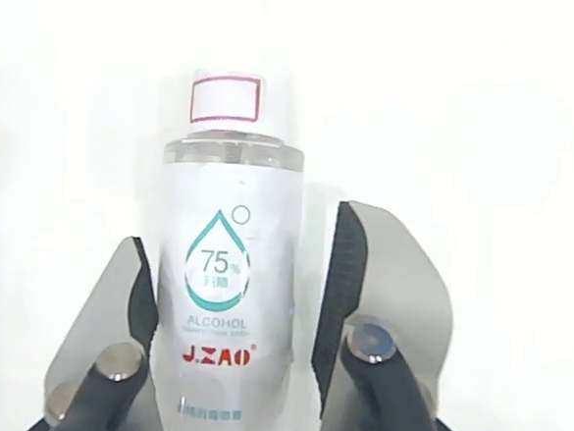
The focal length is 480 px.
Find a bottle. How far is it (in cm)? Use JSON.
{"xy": [232, 196], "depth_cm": 10.9}
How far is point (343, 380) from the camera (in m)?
0.086
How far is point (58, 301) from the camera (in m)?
0.177
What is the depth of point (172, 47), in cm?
17.7
